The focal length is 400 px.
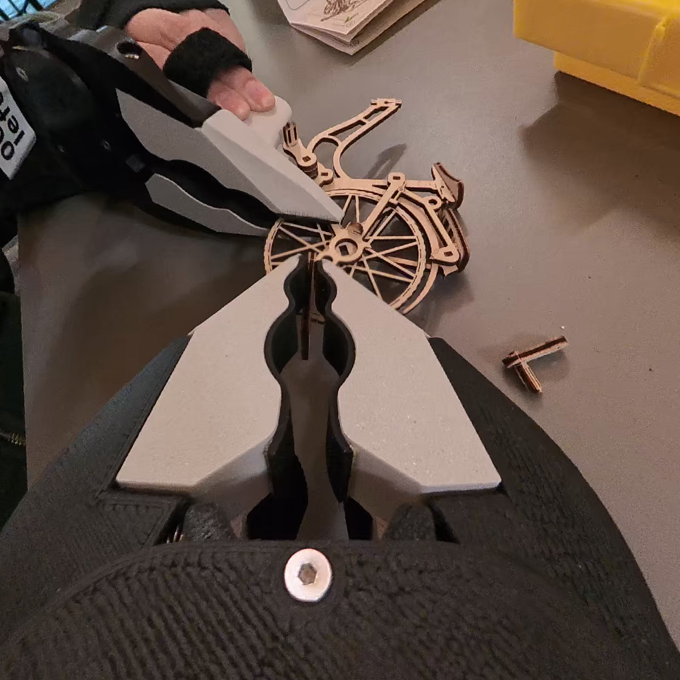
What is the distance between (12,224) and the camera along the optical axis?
31.3cm

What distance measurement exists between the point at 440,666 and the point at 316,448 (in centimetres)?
11.4

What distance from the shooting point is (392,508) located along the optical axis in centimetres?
7.2

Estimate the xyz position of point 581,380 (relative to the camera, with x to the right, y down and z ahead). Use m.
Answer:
(0.080, 0.012, 0.142)

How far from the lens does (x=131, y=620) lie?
1.91 inches

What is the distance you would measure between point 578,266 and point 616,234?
19 mm

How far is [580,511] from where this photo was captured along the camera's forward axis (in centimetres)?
6.7

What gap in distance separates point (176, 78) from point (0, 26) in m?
0.10

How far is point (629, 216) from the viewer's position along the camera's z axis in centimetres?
15.8

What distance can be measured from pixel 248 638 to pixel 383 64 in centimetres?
28.6

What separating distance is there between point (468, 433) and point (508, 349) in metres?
0.09

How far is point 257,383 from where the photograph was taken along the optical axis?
84mm

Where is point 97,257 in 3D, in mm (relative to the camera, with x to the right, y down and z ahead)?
(-162, -56, 250)

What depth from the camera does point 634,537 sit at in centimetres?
12.4

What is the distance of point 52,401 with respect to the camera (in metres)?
0.21

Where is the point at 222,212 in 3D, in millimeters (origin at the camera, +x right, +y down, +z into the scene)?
(-56, -60, 179)

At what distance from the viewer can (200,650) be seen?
47 mm
